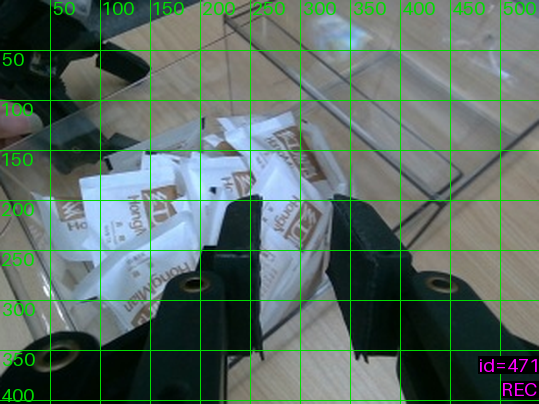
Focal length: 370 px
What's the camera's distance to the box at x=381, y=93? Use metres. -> 0.330 m
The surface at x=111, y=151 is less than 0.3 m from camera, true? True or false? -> true
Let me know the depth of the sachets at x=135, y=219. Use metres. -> 0.190 m
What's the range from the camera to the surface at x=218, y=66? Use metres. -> 0.268 m
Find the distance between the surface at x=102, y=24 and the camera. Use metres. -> 1.317 m
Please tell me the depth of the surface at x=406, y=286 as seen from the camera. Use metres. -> 0.073 m
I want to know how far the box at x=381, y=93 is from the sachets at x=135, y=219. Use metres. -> 0.245 m
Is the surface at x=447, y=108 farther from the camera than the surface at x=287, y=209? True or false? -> true
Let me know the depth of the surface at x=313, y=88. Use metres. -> 0.176 m
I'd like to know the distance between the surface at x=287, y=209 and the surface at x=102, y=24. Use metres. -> 1.431 m
